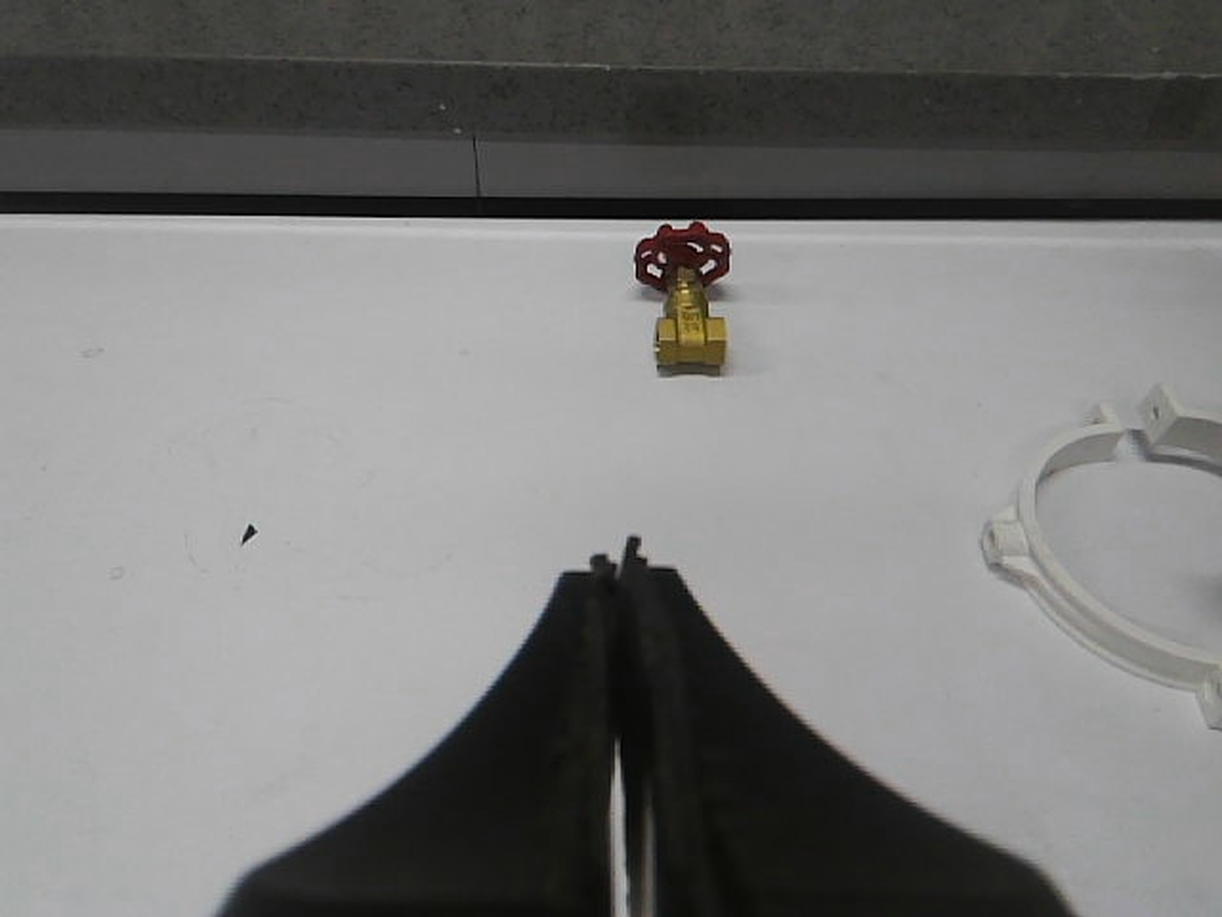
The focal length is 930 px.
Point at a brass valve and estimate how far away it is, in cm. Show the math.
Location: (680, 262)
Opposite edges: (682, 230), (682, 365)
Apparent size = 365 - 230 = 135 px
True size ~ 7.2 cm
Depth = focal length * true size / apparent size = 930 * 7.2 / 135 = 49.6 cm
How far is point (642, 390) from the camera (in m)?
0.464
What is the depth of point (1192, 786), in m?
0.333
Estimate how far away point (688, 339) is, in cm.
46.0
